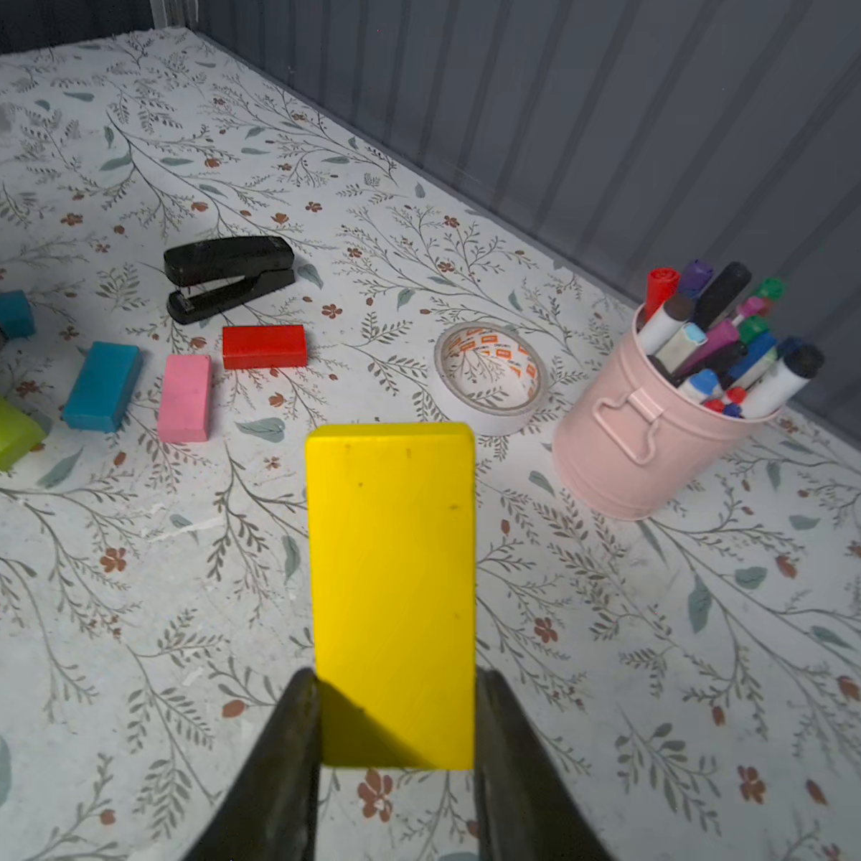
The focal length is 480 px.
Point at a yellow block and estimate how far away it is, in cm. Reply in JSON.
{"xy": [392, 476], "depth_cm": 8.4}
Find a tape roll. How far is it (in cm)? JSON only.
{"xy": [488, 366], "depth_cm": 41.0}
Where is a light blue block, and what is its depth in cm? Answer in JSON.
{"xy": [110, 372], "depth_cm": 32.1}
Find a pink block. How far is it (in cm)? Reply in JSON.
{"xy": [181, 422], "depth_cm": 31.0}
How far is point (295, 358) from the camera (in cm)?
36.3
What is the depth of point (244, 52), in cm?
68.8
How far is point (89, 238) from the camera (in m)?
0.406
